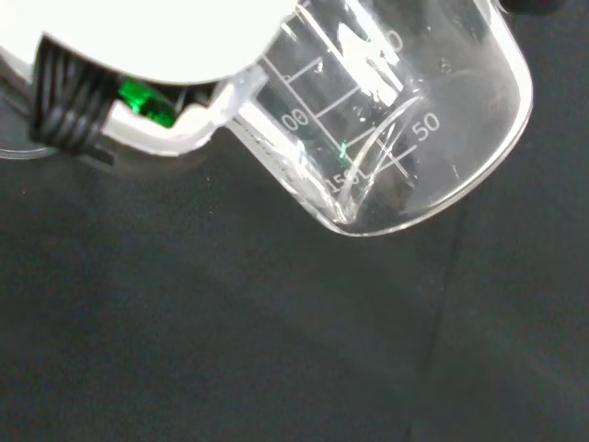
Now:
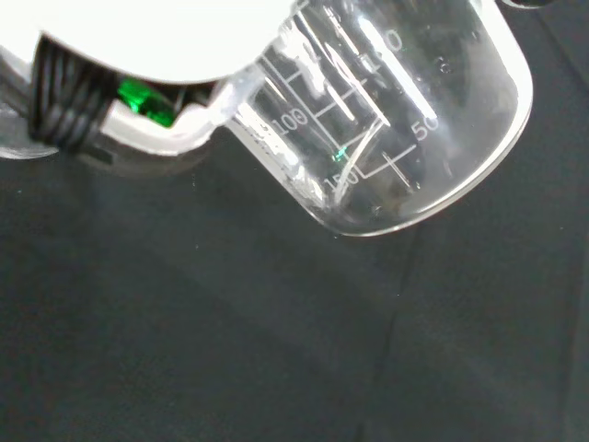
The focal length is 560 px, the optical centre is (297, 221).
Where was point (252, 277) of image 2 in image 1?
[276, 273]
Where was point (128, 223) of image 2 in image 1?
[138, 220]
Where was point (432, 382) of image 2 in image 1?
[488, 382]
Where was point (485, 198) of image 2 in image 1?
[534, 181]
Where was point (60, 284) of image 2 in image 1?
[69, 284]
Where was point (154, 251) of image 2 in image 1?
[167, 248]
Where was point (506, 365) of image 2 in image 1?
[574, 362]
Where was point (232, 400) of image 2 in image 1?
[261, 403]
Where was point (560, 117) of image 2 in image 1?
out of view
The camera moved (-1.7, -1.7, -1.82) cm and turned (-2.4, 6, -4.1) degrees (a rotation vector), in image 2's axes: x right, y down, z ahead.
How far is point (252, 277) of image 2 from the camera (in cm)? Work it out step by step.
Same point in image 1: (276, 273)
Lens distortion: small
Corrected for the turn = (276, 273) rotated by (2.4, -6, 4.1) degrees = (214, 246)
Shift in x = 214 − 252 = -38 px
Pixels from centre = 214 − 297 = -83 px
Depth = (focal length × move right − pixels from centre × move ahead) / shift = (560 × (-1.7) − (-83) × (-1.82)) / (-38) = (-952 − 151.06) / (-38) = -1103.06 / (-38) = 29.0 cm
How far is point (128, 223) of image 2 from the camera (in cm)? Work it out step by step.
Same point in image 1: (138, 220)
Lens distortion: small
Corrected for the turn = (138, 220) rotated by (2.4, -6, 4.1) degrees = (74, 182)
Shift in x = 74 − 128 = -54 px
Pixels from centre = 74 − 297 = -223 px
Depth = (focal length × move right − pixels from centre × move ahead) / shift = (560 × (-1.7) − (-223) × (-1.82)) / (-54) = (-952 − 405.86) / (-54) = -1357.86 / (-54) = 25.1 cm
